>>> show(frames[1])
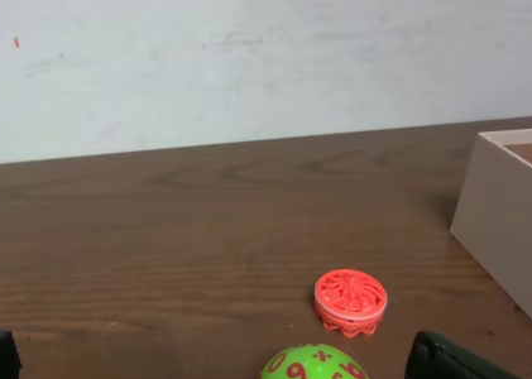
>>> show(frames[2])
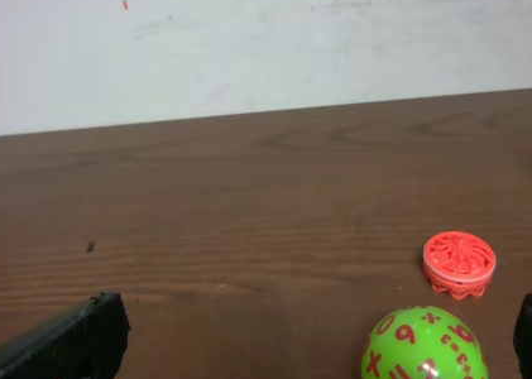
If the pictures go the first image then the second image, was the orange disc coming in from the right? no
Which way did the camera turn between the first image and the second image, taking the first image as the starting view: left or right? left
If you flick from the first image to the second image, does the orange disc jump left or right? right
